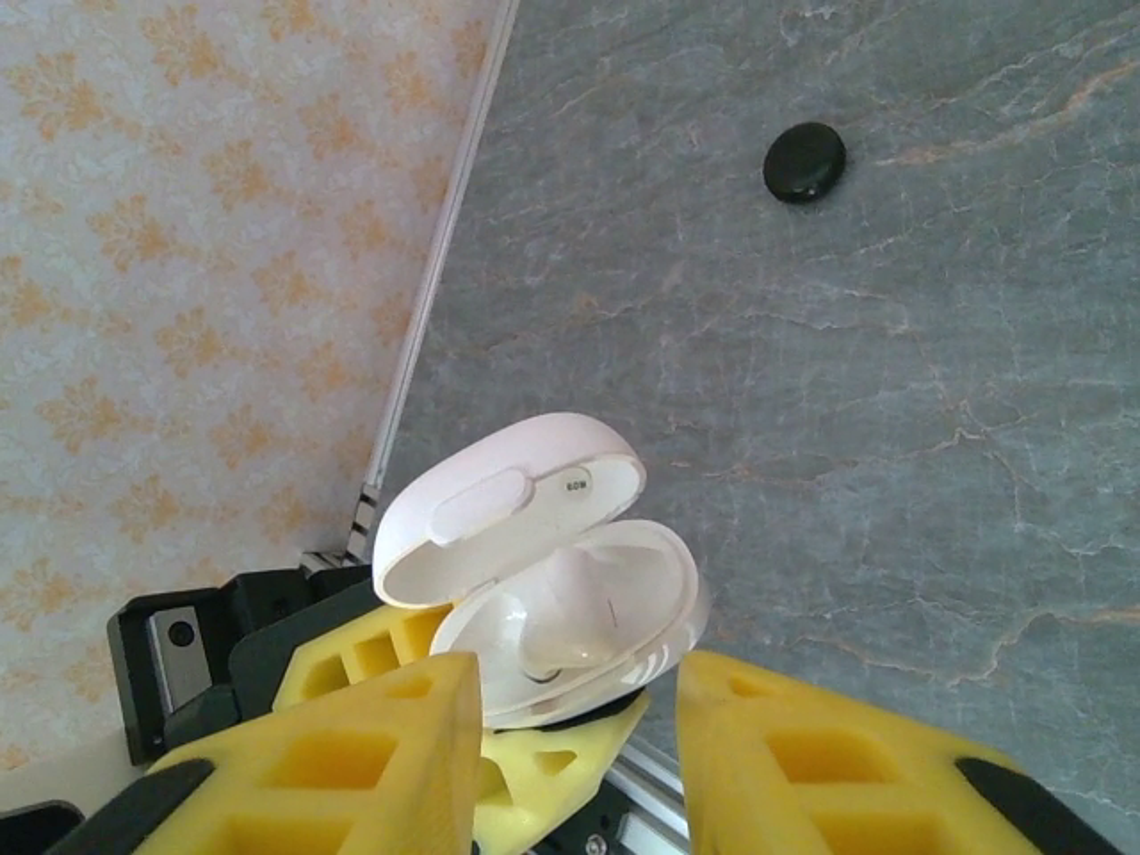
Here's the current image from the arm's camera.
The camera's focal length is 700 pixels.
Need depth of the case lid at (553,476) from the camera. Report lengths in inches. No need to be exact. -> I'd say 4 in.
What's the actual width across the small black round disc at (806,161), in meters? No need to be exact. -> 0.05 m or so.
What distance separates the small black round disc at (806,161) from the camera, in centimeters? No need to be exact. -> Maybe 42 cm.
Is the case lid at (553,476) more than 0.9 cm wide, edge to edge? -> Yep
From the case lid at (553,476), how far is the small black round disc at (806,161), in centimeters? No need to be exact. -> Best guess: 38 cm.
